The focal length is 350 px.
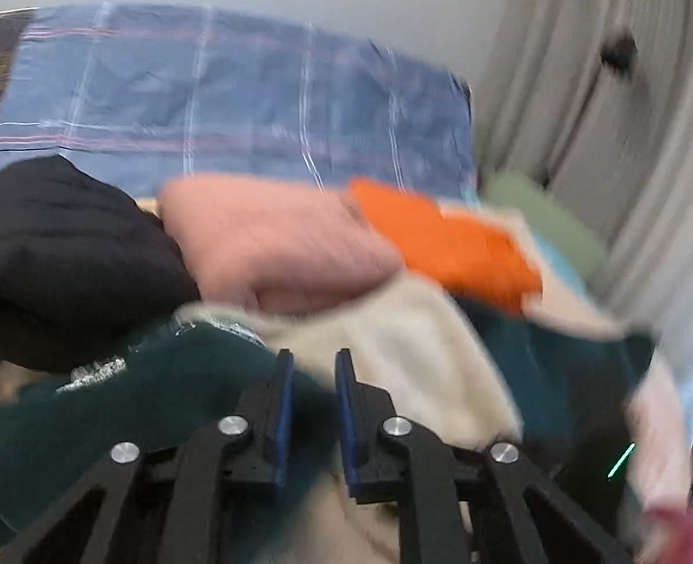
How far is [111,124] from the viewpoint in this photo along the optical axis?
0.64 meters

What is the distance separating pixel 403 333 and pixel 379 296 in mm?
52

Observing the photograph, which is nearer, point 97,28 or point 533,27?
point 97,28

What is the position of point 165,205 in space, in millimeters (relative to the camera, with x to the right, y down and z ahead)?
(-202, -86, 350)

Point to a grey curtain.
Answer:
[655, 107]

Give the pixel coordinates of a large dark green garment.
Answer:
[129,422]

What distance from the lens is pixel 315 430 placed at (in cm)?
16.6

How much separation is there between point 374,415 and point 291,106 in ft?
3.18

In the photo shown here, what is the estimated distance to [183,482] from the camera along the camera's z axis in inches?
2.15

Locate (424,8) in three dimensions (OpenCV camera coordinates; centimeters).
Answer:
(34.8, -108.8, 107.2)

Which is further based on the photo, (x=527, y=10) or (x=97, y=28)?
(x=527, y=10)

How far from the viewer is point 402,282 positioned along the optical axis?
13.76 inches

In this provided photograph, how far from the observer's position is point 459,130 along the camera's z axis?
3.880 ft

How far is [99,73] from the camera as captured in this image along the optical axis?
603 millimetres

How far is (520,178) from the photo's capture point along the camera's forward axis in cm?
125.7

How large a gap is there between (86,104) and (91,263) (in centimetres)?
73.4

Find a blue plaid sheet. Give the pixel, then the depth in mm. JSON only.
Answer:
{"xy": [226, 96], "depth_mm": 794}

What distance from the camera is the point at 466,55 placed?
4.244ft

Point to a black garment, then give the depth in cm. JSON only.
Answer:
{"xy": [67, 256], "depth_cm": 18.5}

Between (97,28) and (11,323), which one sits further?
(97,28)

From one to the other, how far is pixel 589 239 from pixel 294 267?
43.20 inches
